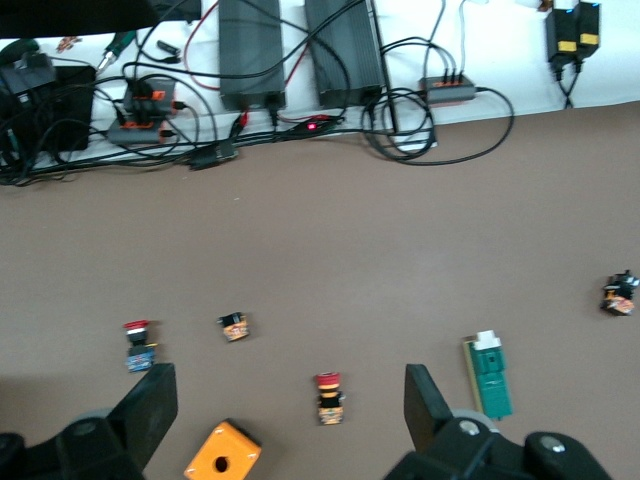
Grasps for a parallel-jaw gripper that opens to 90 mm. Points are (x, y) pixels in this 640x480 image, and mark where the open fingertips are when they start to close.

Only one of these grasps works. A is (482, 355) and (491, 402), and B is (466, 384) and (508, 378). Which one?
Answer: B

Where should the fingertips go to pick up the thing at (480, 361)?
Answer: [[463, 377], [509, 374]]

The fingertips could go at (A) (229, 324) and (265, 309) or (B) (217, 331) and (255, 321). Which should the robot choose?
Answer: B

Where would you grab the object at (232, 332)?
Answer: [[220, 332], [252, 320]]

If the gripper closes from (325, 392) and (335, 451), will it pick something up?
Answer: No

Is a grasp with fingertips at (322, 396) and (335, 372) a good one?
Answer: No

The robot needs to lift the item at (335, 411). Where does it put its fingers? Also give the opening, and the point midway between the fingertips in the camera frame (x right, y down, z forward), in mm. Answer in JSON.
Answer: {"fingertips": [[313, 398], [346, 395]], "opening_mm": 54, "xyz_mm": [11, 244, 620]}

